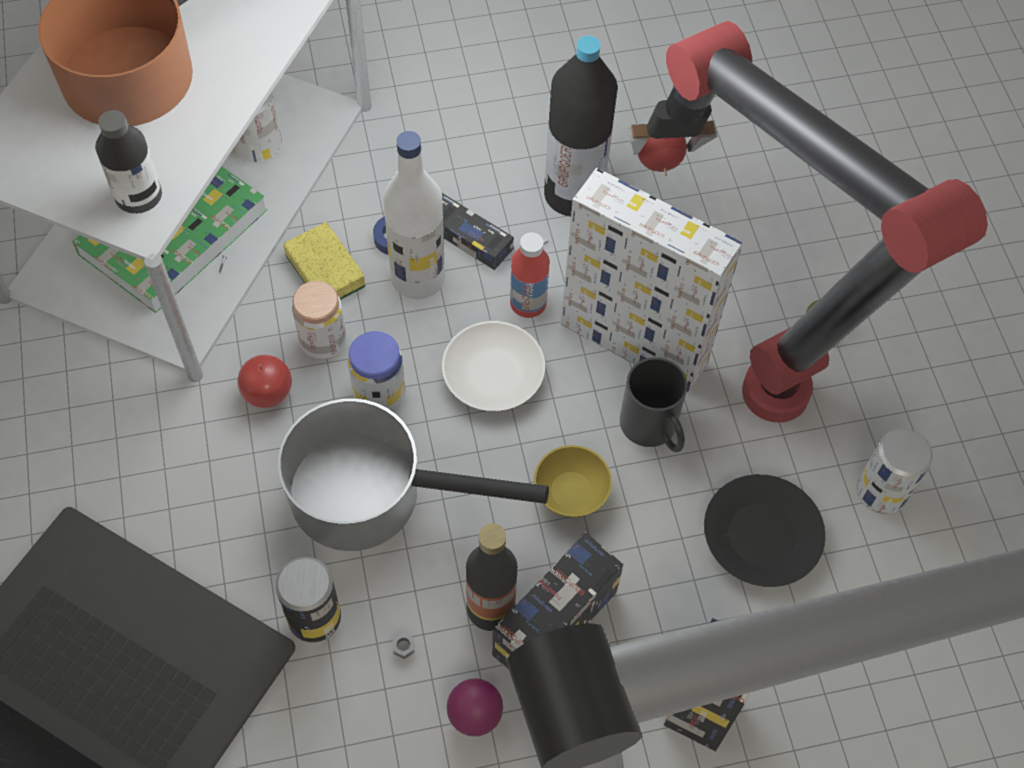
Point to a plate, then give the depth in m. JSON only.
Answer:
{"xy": [764, 530], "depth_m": 1.768}

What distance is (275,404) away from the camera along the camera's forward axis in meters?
1.815

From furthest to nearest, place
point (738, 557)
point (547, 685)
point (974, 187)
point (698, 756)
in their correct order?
point (974, 187), point (738, 557), point (698, 756), point (547, 685)

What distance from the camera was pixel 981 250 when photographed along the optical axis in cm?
198.9

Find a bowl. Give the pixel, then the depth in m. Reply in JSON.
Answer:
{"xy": [574, 480], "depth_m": 1.796}

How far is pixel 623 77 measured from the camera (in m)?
2.130

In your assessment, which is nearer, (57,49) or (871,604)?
(871,604)

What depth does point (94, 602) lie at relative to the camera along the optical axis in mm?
1695

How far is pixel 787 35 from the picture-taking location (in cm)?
217.9

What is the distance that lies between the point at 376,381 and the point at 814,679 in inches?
25.79

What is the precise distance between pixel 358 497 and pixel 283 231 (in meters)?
0.429

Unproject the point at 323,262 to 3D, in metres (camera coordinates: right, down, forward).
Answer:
(-0.261, -0.168, 1.918)

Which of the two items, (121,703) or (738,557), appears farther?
(738,557)

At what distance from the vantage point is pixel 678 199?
2021mm

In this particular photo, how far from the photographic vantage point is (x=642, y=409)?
1743mm

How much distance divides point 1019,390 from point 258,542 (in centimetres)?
103.5

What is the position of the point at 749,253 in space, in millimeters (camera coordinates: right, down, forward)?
(339, -186, 1978)

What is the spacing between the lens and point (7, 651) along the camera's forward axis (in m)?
1.663

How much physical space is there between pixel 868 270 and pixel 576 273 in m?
0.434
